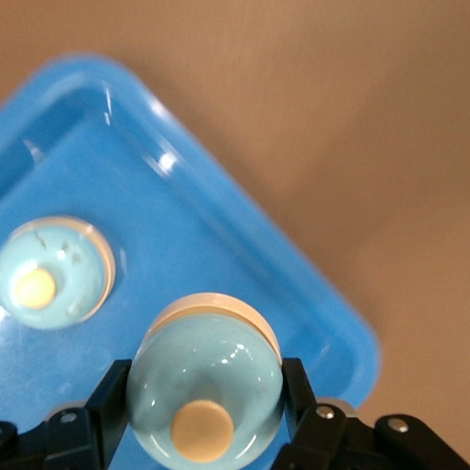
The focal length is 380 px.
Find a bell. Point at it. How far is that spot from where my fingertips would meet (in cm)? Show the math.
Where the fingertips would meet: at (206, 374), depth ≈ 16.4 cm
Bell: at (205, 392), depth ≈ 11.8 cm
Forward = object depth - fingertip depth = 11.8 - 16.4 = -4.6 cm
Right of the fingertips ≈ 0.3 cm
Down from the fingertips ≈ -1.1 cm
Distance = sqrt(forward^2 + right^2 + down^2) = sqrt((-4.6)^2 + 0.3^2 + (-1.1)^2) = 4.7 cm
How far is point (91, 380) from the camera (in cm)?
24.3
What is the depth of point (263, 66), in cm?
23.1
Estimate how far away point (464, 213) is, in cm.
25.9
